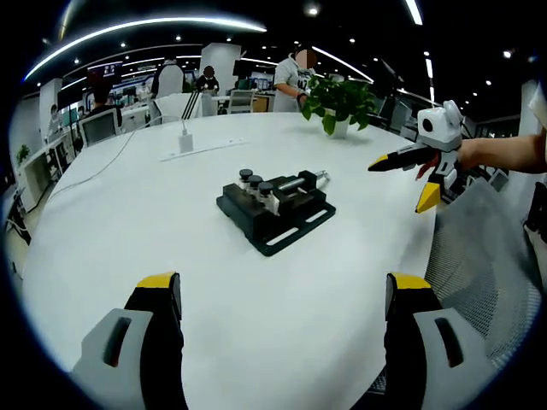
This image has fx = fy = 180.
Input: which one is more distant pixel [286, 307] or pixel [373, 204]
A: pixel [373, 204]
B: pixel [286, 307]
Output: A
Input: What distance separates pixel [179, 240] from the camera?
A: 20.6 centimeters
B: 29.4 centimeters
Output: A
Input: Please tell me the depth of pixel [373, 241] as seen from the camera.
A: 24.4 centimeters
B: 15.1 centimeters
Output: A
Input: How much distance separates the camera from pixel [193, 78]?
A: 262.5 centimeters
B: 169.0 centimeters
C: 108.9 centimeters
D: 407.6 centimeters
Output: D
